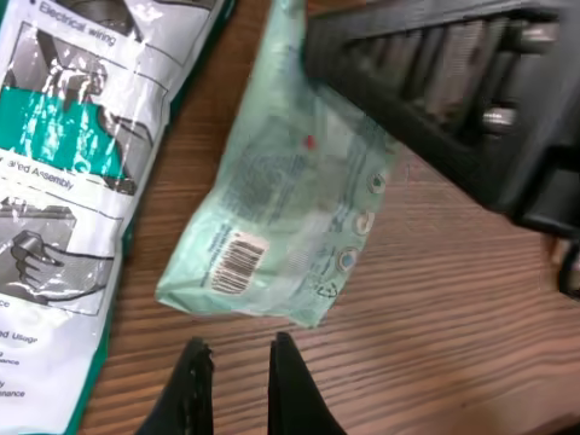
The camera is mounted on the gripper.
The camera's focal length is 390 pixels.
0.028 m forward along the gripper axis — would that still leave it short of the green package at [270, 247]? Yes or no?
yes
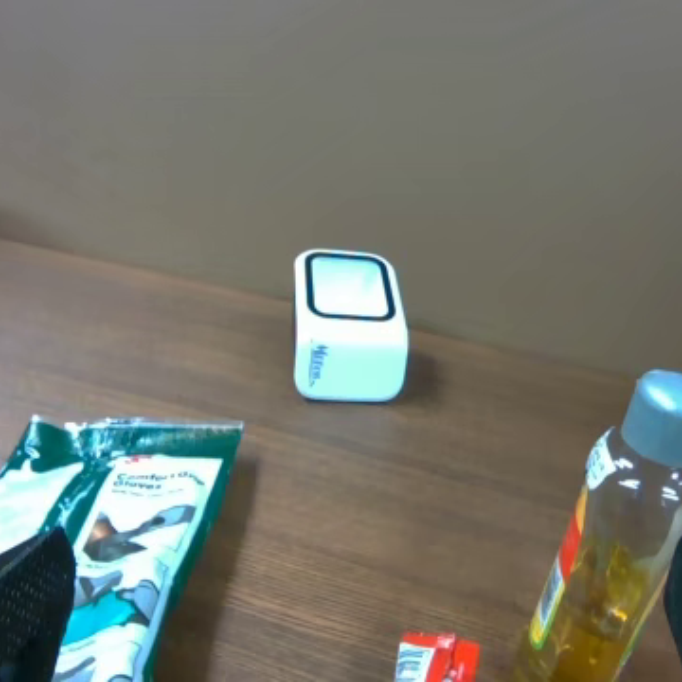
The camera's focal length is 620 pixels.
0.067 m forward along the gripper axis — would that still leave it short of the small red packet? Yes or no?
yes
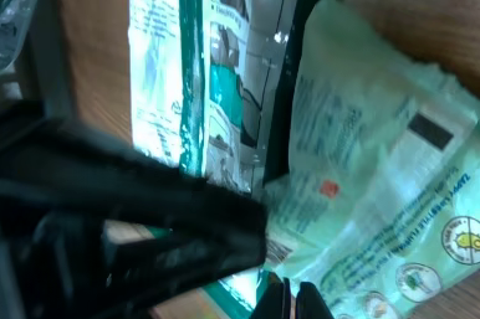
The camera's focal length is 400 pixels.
0.042 m forward along the gripper axis — would that still leave it short of the pale green pouch? Yes or no?
no
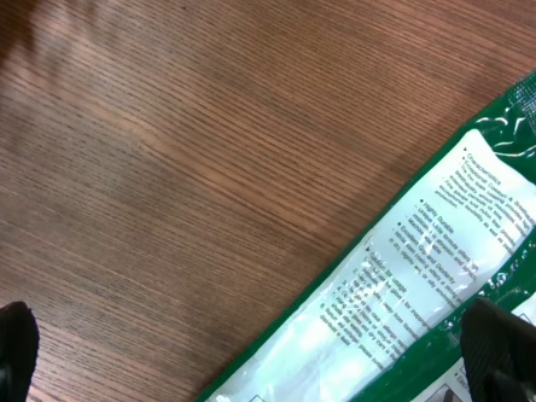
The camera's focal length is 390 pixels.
0.05 m forward along the gripper axis — would that still leave it short of the green package? Yes or no?
yes
